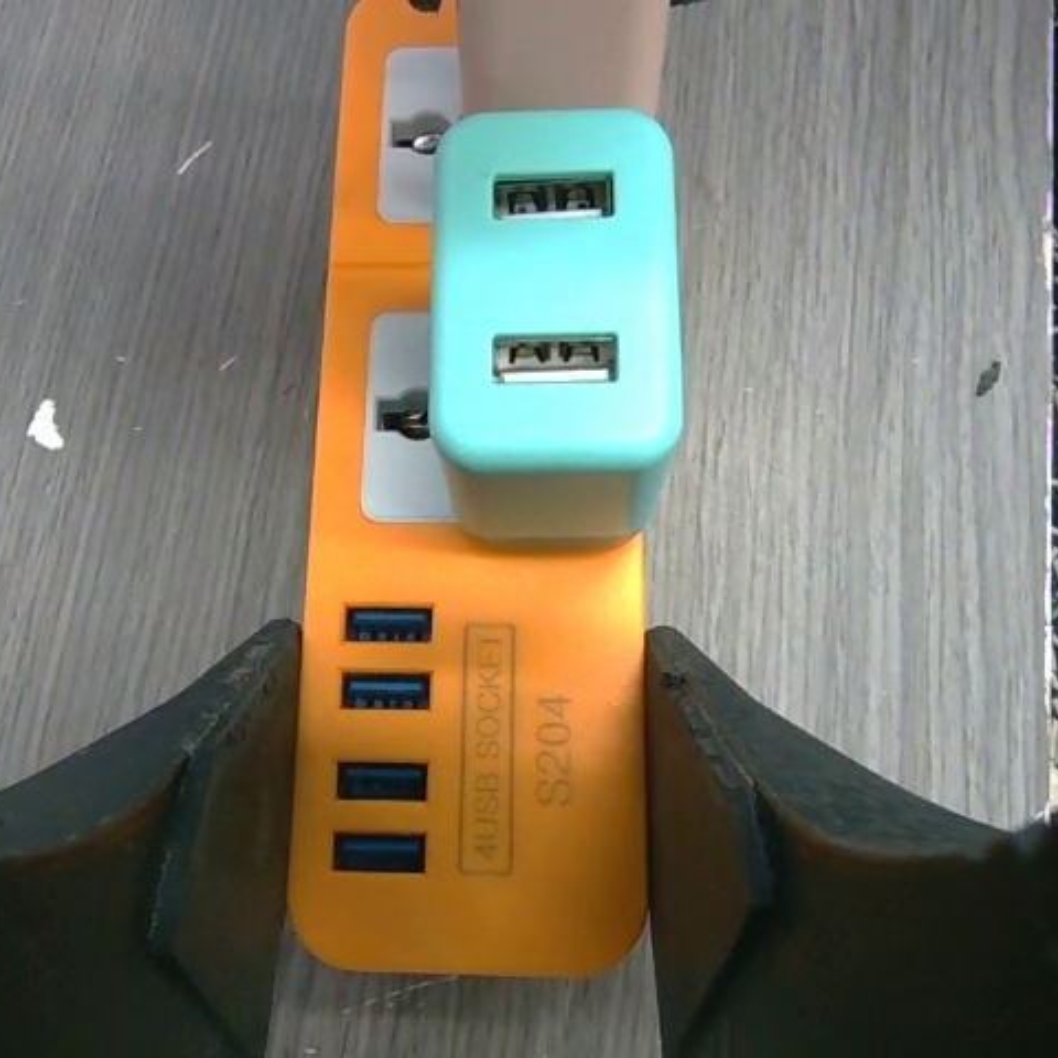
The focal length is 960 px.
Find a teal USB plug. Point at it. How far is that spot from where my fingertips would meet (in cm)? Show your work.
Where the fingertips would meet: at (463, 650), depth ≈ 14.9 cm
Teal USB plug: at (554, 287), depth ≈ 9.4 cm
Ahead = object depth - fingertip depth = 9.4 - 14.9 = -5.5 cm
Right of the fingertips ≈ 1.0 cm
Down from the fingertips ≈ -4.2 cm
Distance = sqrt(ahead^2 + right^2 + down^2) = sqrt((-5.5)^2 + 1.0^2 + (-4.2)^2) = 7.0 cm
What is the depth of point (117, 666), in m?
0.173
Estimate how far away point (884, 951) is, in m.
0.055
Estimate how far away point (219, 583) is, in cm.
17.6
